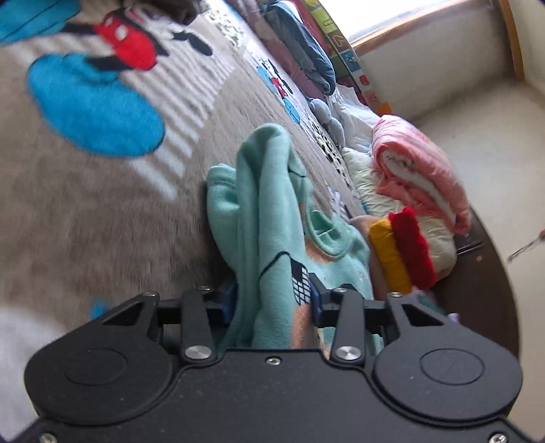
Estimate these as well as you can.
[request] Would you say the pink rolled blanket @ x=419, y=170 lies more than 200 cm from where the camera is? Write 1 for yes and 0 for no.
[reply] 0
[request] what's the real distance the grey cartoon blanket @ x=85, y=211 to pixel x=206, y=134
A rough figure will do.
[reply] Roughly 14 cm in a straight line.
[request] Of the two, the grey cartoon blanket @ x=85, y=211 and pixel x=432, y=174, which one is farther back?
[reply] Pixel x=432, y=174 lies farther out.
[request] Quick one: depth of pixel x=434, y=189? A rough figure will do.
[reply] Pixel x=434, y=189 sits about 89 cm away.
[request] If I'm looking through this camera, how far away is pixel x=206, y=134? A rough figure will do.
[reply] Maybe 22 cm.
